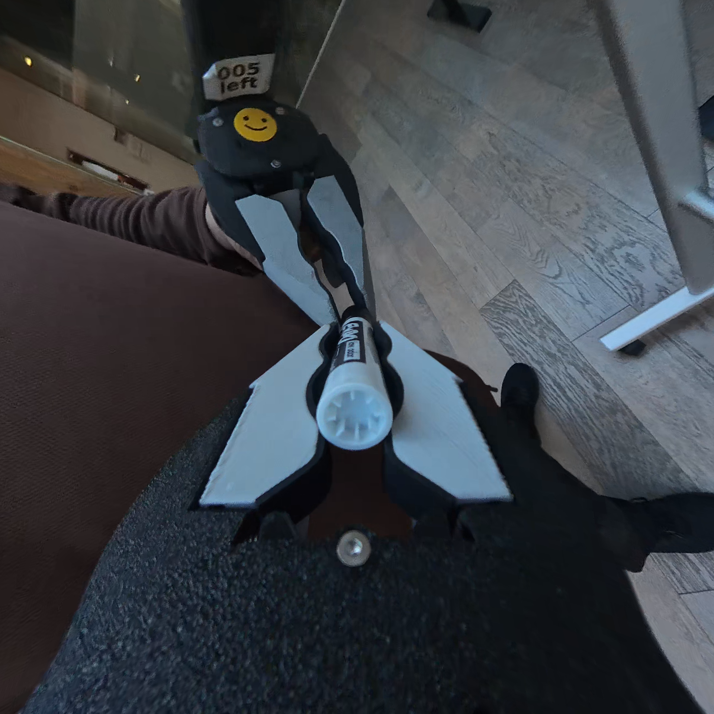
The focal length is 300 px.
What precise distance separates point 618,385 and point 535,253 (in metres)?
0.501

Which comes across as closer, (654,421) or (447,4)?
(654,421)

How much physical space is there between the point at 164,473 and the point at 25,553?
0.116m

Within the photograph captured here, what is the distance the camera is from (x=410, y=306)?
146.6cm

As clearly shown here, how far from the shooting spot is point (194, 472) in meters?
0.068

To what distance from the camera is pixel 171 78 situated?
2962mm

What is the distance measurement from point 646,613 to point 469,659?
1.083 meters

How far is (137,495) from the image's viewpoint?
13.0 cm

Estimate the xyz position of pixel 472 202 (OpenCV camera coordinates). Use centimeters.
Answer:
(49.4, -66.2, 128.6)

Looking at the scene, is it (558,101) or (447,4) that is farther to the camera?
(447,4)

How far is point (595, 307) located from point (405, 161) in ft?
4.378

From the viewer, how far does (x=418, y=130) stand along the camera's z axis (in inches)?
64.86

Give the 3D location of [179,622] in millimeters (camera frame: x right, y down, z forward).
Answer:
(-26, 38, 43)

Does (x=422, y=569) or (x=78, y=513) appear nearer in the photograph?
(x=422, y=569)

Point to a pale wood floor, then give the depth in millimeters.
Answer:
(521, 174), 1132 millimeters

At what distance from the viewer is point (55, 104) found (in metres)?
3.176

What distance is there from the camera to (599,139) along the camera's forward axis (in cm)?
94.7

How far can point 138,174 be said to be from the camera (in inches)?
149.48
